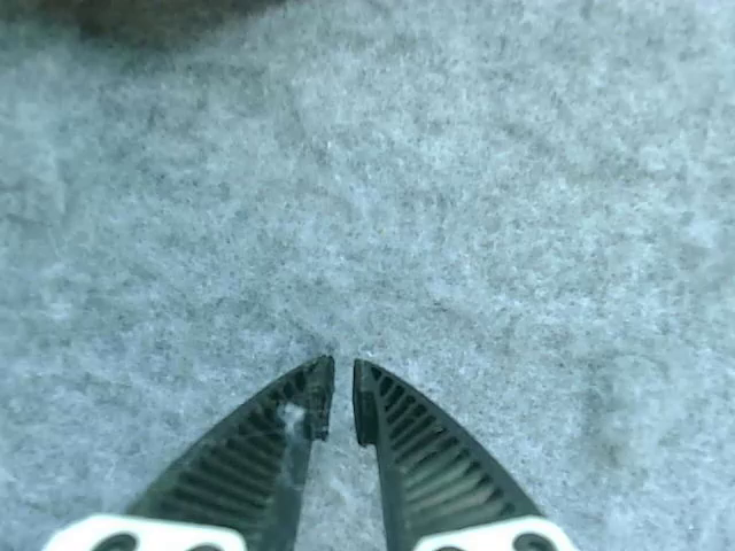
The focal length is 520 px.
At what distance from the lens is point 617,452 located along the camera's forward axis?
0.13m

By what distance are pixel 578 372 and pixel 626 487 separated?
0.102 feet

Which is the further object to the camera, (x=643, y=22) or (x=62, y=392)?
(x=643, y=22)

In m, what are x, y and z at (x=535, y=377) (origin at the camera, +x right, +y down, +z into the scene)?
(0.041, 0.026, 0.136)

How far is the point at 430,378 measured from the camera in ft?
0.44

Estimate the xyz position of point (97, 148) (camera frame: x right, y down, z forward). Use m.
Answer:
(-0.074, -0.033, 0.135)

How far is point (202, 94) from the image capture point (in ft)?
0.46

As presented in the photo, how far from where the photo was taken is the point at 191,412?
12.9cm

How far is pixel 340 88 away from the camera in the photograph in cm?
14.2

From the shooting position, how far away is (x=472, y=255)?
13.9cm

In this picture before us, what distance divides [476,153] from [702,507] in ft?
0.36

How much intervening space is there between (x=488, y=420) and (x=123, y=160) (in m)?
0.12

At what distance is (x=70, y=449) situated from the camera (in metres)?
0.13

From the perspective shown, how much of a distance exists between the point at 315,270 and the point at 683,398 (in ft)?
0.34

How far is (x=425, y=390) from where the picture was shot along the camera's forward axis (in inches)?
5.27

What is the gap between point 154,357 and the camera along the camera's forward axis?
0.426 ft

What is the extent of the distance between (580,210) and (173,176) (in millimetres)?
109

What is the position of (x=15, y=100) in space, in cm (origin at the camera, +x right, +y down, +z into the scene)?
(-9.6, -4.6, 13.6)

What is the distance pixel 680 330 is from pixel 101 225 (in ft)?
0.51
